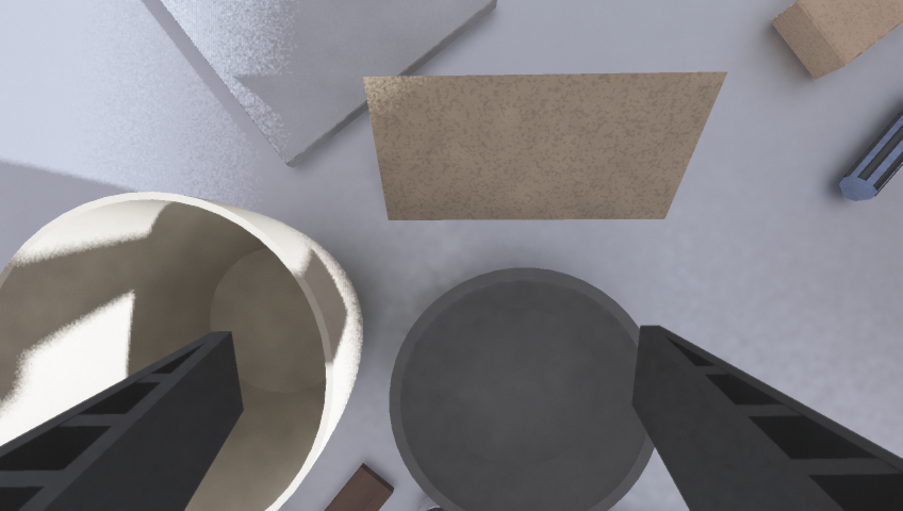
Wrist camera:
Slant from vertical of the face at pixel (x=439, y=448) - 39°
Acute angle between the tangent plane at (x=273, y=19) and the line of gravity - 90°
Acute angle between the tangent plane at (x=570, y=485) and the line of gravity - 36°
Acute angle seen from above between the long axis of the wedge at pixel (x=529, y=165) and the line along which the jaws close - 1°
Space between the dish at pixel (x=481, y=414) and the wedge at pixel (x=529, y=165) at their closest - 27 millimetres
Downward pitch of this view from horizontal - 87°
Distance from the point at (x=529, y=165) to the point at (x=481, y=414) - 101 millimetres
